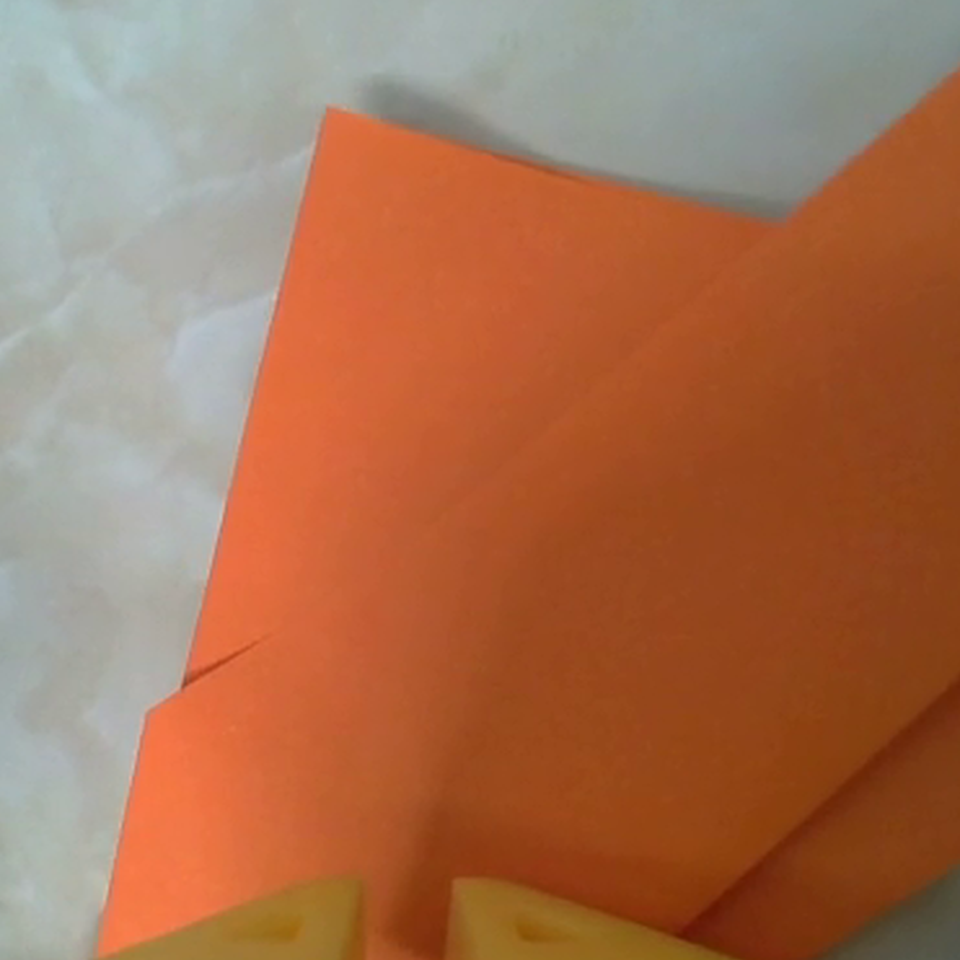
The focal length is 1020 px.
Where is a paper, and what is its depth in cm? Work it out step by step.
Pixel: (658, 637)
Edges: (526, 451), (811, 809)
Size in the image = √((811 - 526)² + (809 - 451)²) = 458 px
Real size ≈ 3.5 cm
Distance from the camera = focal length × real size / size in the image = 1020 × 3.5 / 458 = 7.8 cm
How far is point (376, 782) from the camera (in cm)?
9.6
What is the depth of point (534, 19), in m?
0.085
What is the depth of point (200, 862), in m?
0.108
